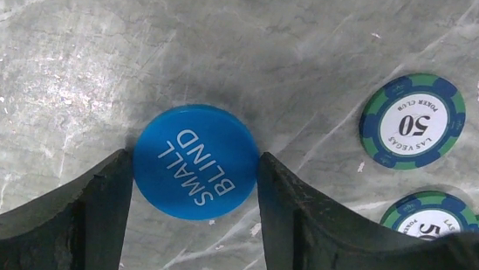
Q1. What is the fingertip distance to the blue disc at pixel 196,155?
A1. 5 mm

